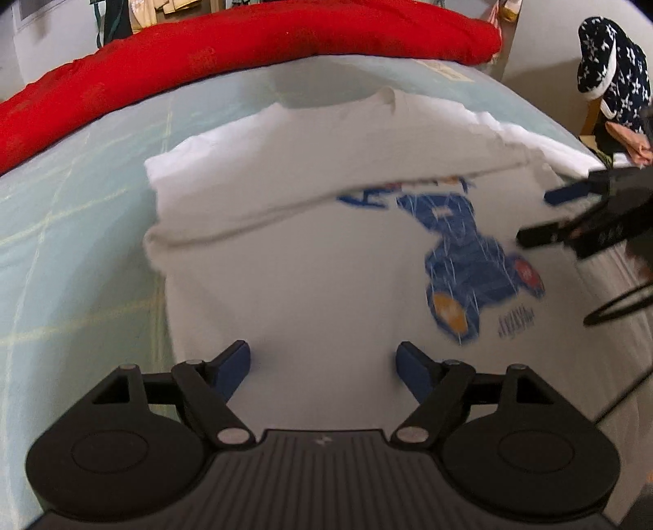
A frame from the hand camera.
Question: the spot at [335, 47] or the spot at [443, 188] nearer to camera
Tell me briefly.
Answer: Closer: the spot at [443, 188]

Question: Can you tell how far the spot at [525, 254] is from the camera (inches)? Tell me briefly.
Answer: Maybe 7.7 inches.

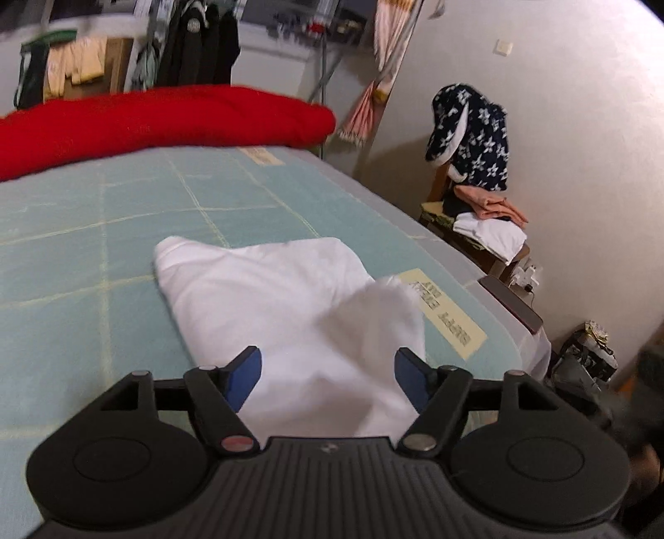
Question: the spot at [334, 46] or the spot at [120, 117] nearer to camera
Tell me briefly.
Answer: Closer: the spot at [120, 117]

Question: Can you tell how far the spot at [277, 21] is from the camera (inches)? Tell me briefly.
Answer: Maybe 66.3 inches.

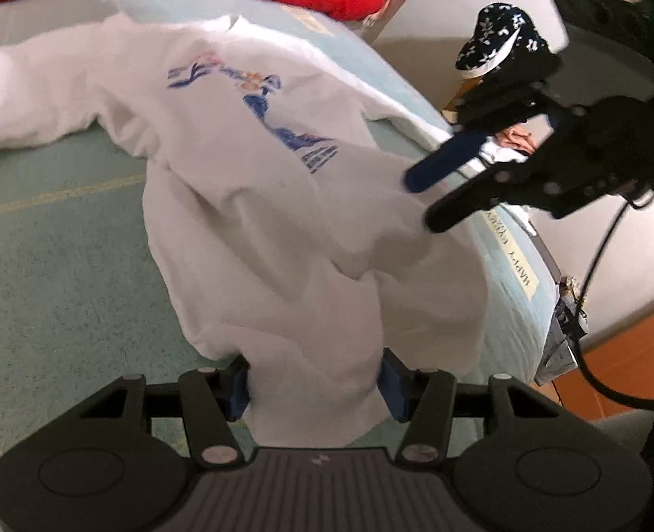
Question: the spot at [155, 297] or the spot at [132, 433] nearer to camera
Tell me briefly.
Answer: Closer: the spot at [132, 433]

Question: Can you tell how far the spot at [504, 11] is from the camera (inches)? Tell me briefly.
Answer: Maybe 33.0 inches.

